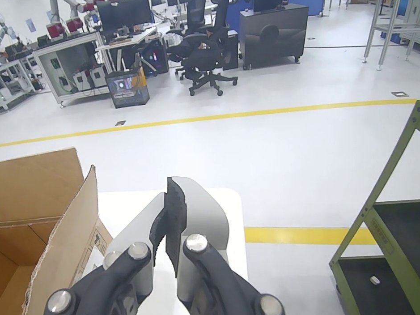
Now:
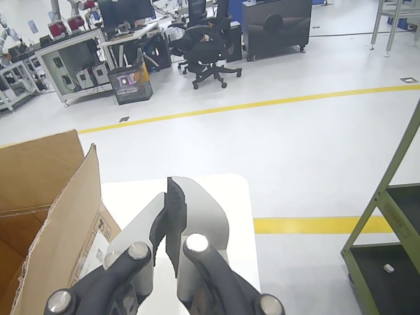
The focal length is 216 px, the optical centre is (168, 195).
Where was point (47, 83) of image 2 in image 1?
[43, 82]
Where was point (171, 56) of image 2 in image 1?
[169, 62]
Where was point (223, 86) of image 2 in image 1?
[219, 93]
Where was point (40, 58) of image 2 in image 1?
[37, 58]
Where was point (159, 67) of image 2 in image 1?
[156, 72]
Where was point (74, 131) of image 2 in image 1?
[73, 149]
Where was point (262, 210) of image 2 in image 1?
[254, 219]
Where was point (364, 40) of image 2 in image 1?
[358, 52]
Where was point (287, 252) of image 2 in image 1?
[278, 261]
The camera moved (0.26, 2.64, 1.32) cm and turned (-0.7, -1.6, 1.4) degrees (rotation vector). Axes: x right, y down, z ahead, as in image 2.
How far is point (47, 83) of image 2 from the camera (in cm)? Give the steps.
Same point in image 1: (43, 82)
Lens distortion: small
With the camera's turn undone = (43, 82) rotated by (0.7, 1.6, -1.4) degrees = (47, 83)
Disparity in x = 47 − 47 = 0 px, too small to triangulate
Estimated depth ≈ 490.4 cm
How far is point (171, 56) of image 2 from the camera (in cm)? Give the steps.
Same point in image 1: (169, 62)
Lens distortion: small
With the camera's turn undone = (169, 62) rotated by (0.7, 1.6, -1.4) degrees = (172, 58)
Disparity in y = 58 − 56 = 2 px, too small to triangulate
Estimated depth ≈ 386.3 cm
